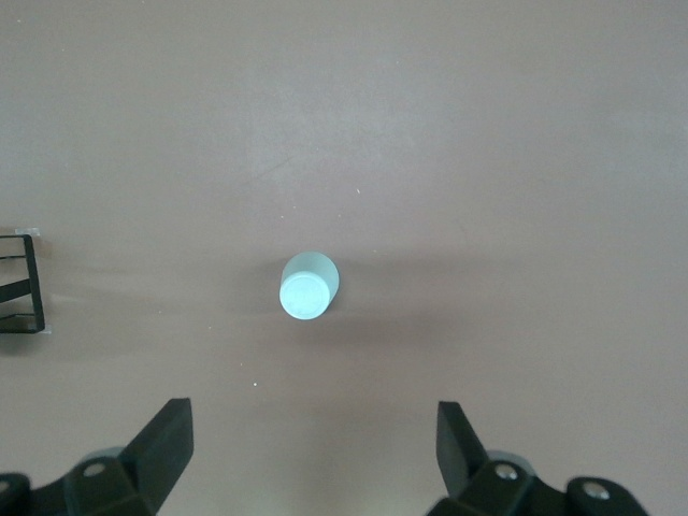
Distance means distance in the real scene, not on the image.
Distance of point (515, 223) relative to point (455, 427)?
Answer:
~45.9 cm
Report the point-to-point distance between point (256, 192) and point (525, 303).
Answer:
~38.3 cm
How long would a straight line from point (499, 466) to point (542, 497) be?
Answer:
~1.2 cm
